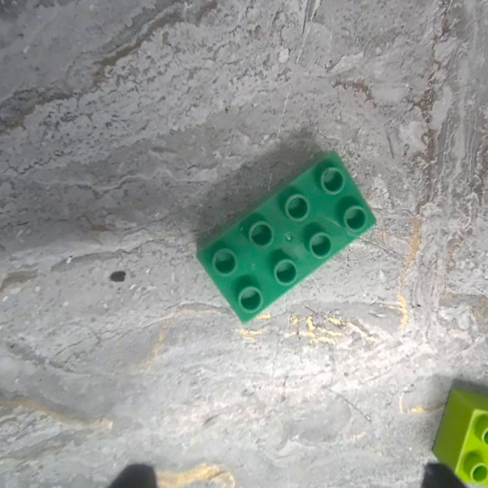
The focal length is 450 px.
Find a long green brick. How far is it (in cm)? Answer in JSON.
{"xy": [314, 217], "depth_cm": 16.9}
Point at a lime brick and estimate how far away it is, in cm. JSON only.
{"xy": [484, 433], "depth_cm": 19.5}
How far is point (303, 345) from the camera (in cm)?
19.6
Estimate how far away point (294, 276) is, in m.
0.167
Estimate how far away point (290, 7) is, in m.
0.176
